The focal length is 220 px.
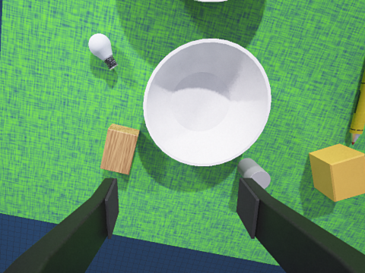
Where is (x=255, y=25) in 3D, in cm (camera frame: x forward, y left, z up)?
(24.8, -7.7, 11.9)

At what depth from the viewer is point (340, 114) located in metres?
0.29

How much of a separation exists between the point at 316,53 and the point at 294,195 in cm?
18.0

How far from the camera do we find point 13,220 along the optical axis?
1247 millimetres

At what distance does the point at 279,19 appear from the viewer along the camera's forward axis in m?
0.25

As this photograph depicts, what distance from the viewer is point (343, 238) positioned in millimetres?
347

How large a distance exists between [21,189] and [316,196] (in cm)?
39.0

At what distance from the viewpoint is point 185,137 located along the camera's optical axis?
26.4 centimetres

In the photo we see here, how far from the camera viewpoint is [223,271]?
5.002ft

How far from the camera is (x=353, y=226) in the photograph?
0.34 meters

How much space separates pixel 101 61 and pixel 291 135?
0.795ft

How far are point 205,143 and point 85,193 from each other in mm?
168

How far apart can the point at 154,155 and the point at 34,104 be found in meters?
0.15

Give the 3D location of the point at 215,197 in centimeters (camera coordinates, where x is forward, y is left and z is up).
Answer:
(30.4, -4.3, -8.1)

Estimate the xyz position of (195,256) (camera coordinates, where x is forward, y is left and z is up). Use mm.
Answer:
(1467, -80, -782)

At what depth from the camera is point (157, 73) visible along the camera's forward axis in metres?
0.22

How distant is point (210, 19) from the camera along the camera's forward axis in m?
0.24

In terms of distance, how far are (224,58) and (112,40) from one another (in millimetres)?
120
